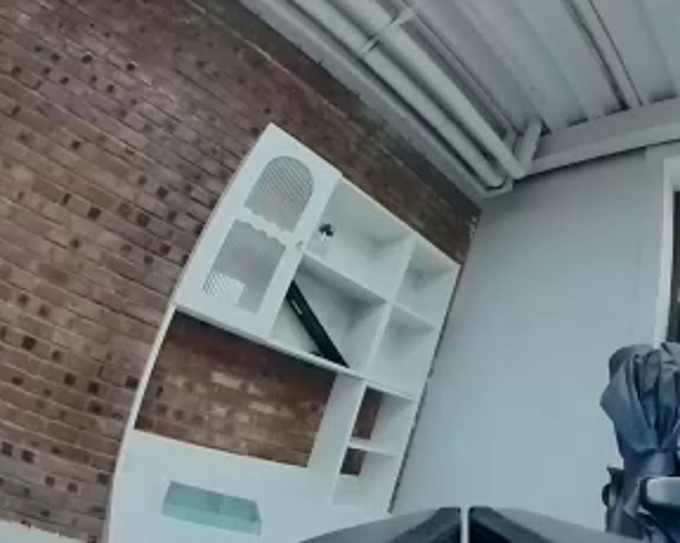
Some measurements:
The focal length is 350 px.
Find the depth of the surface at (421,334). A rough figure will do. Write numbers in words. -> one hundred fifty-seven centimetres
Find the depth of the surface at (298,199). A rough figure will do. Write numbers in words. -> one hundred twenty-nine centimetres
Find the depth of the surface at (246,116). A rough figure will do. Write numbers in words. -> one hundred fifty-three centimetres
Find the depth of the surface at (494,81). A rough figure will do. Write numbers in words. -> one hundred seventy-five centimetres
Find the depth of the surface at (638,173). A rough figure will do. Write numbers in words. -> one hundred thirty-five centimetres
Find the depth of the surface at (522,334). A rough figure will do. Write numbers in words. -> one hundred forty-five centimetres
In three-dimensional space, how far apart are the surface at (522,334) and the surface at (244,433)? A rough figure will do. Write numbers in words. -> one hundred twenty-eight centimetres
